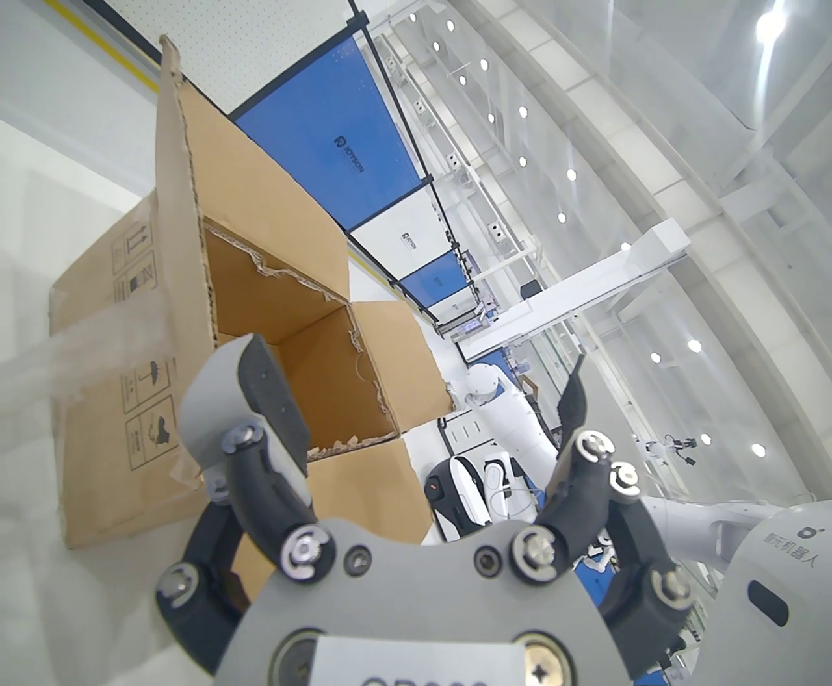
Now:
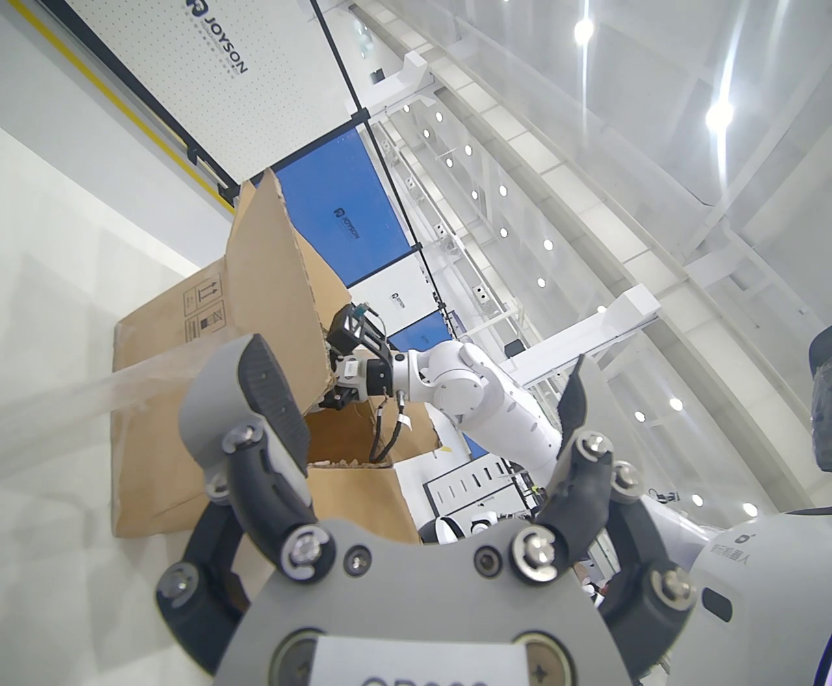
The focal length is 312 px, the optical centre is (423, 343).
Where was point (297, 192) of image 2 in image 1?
[290, 119]
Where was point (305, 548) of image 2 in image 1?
on the gripper
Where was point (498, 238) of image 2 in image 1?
[517, 168]
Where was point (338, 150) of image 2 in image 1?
[336, 67]
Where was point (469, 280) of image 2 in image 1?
[484, 216]
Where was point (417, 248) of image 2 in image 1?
[428, 181]
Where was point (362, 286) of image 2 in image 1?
[369, 226]
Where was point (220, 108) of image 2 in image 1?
[195, 23]
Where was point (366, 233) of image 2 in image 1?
[371, 166]
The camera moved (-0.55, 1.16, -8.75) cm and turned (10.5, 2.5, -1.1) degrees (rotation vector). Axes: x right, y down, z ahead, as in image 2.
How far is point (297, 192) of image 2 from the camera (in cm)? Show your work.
In image 1: (290, 119)
Lens distortion: too large to triangulate
Depth ≈ 236.6 cm
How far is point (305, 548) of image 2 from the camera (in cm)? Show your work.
In image 1: it moves with the camera, so can't triangulate
Depth ≈ 6.0 cm
